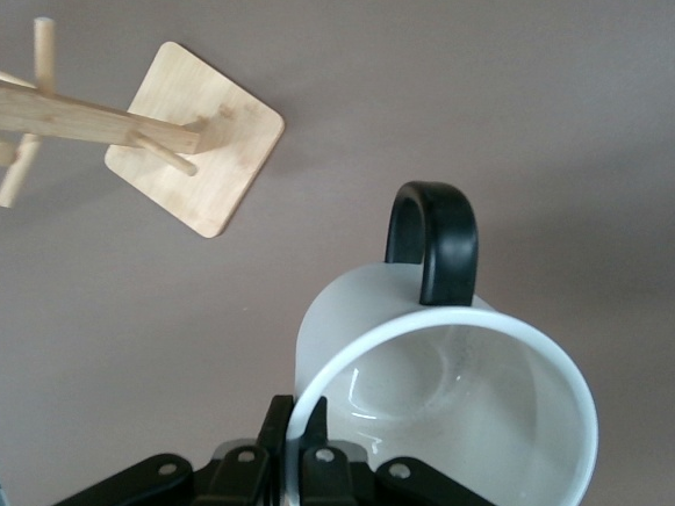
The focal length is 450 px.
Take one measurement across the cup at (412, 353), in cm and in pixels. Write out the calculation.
Real size ≈ 9.6 cm
Endpoints: (296, 346), (576, 365)
Size in pixels = √((576 − 296)² + (365 − 346)²) = 281 px
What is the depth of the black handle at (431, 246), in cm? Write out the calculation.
Real size ≈ 4.1 cm
Endpoints: (428, 305), (436, 182)
Size in pixels = √((436 − 428)² + (305 − 182)²) = 123 px
Depth = focal length × real size ÷ size in pixels = 450 × 4.1 ÷ 123 = 15.0 cm
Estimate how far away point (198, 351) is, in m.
0.551
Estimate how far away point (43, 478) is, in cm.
62.9
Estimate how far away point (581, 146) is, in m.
0.440
